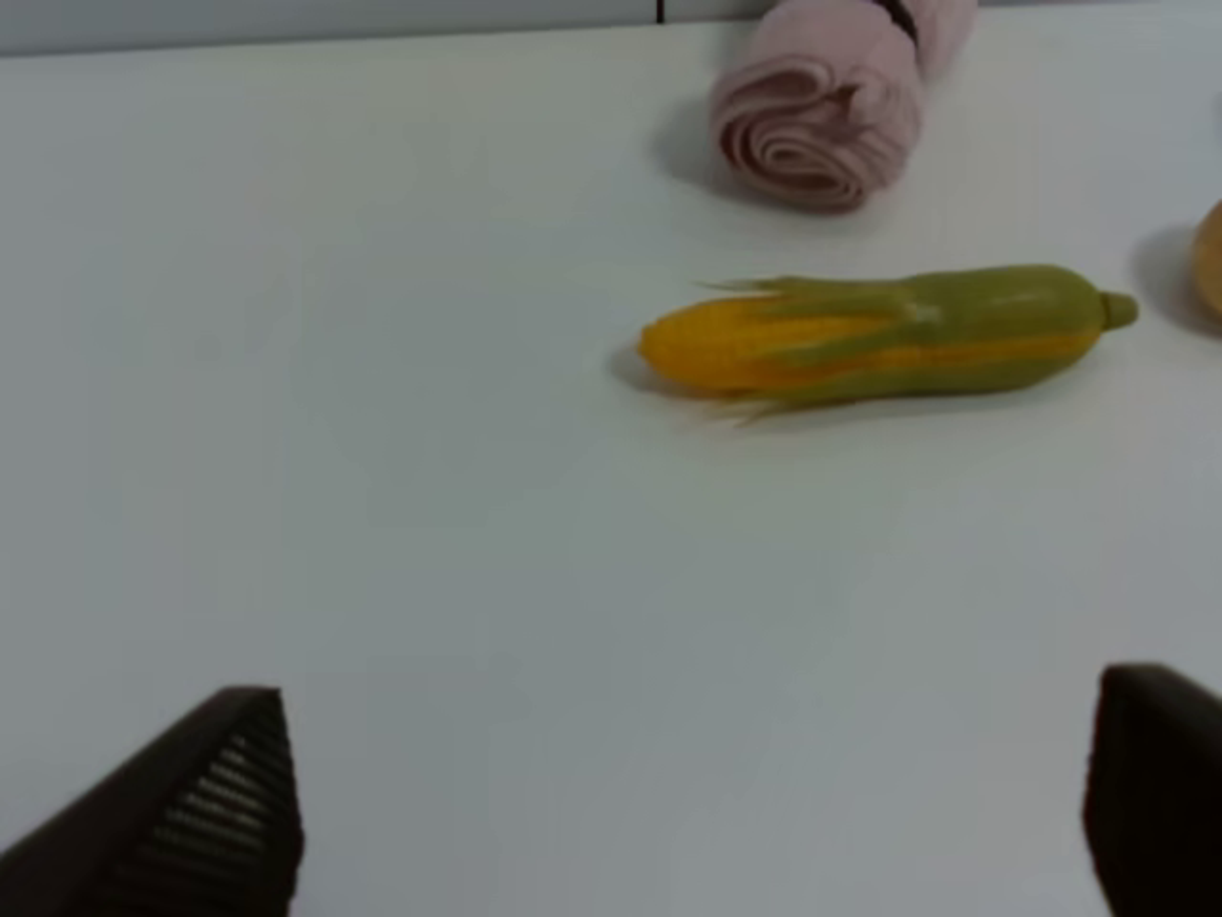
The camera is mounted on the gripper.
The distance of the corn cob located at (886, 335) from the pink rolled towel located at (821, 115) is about 10.7 centimeters.
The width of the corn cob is 4.6 centimeters.
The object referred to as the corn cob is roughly 19.8 centimeters long.
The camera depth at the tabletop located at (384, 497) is 42.9 centimeters.
